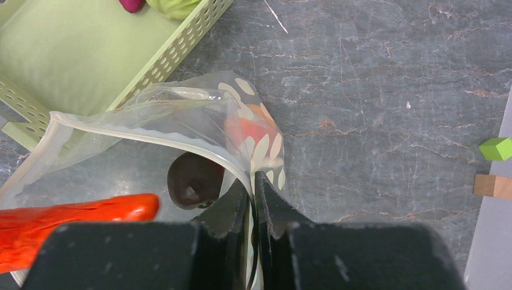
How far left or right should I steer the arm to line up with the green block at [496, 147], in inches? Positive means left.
-13.1
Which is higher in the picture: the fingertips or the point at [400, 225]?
the fingertips
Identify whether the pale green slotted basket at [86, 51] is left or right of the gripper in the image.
left
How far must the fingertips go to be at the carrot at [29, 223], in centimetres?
10.0
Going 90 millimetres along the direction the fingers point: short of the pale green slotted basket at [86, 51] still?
yes
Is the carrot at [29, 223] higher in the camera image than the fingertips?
no
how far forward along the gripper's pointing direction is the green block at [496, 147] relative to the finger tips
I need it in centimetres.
14.1
